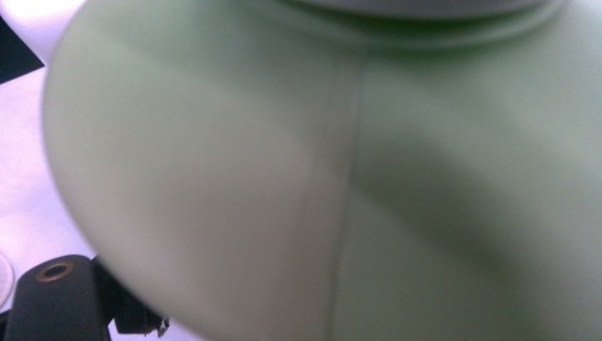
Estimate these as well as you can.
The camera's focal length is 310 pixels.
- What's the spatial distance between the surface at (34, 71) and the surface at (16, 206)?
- around 174 mm
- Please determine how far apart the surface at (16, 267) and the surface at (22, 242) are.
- around 20 mm
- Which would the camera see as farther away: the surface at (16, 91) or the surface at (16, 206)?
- the surface at (16, 91)
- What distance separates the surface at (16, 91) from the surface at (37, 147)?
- around 87 mm
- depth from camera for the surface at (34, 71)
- around 336 mm
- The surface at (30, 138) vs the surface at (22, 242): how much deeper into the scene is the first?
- around 55 mm
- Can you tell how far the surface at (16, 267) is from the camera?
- around 221 mm
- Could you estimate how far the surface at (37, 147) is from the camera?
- around 282 mm
